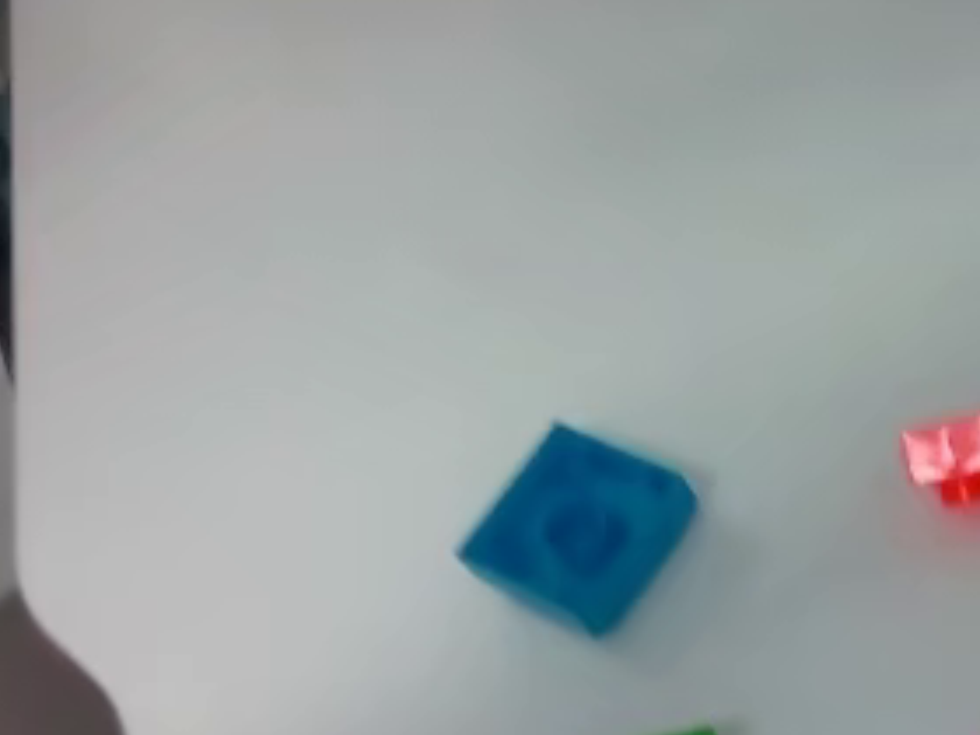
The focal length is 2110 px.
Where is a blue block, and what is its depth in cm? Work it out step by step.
Location: (575, 523)
Edge pixels: (530, 606), (633, 452)
Apparent size = sqrt((633 - 530)^2 + (606 - 452)^2) = 185 px
Actual size: about 3.3 cm
Distance from the camera = focal length * actual size / apparent size = 2110 * 3.3 / 185 = 37.6 cm
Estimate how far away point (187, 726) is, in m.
0.392
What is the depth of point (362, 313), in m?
0.440
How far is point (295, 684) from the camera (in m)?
0.388
